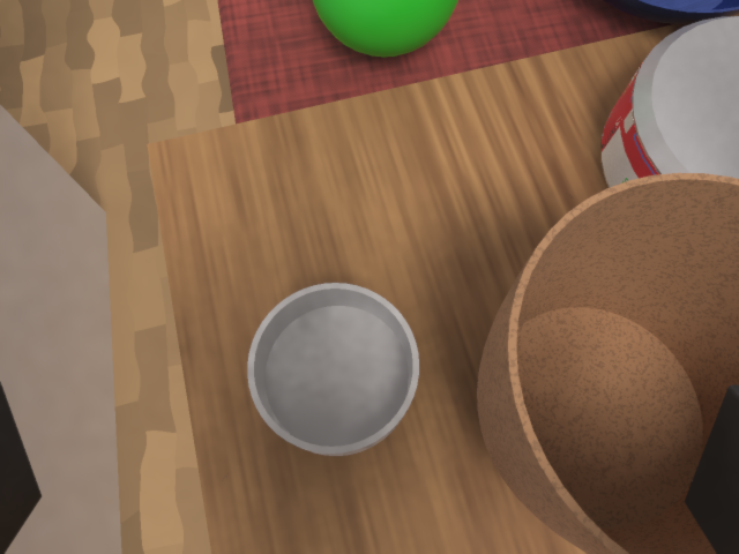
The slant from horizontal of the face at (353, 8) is 76 degrees.
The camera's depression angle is 70 degrees.
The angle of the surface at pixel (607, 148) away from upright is 0 degrees.
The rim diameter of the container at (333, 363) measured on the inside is 4.6 cm.
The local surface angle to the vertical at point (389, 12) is 14 degrees.
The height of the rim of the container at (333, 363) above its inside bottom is 1.7 cm.
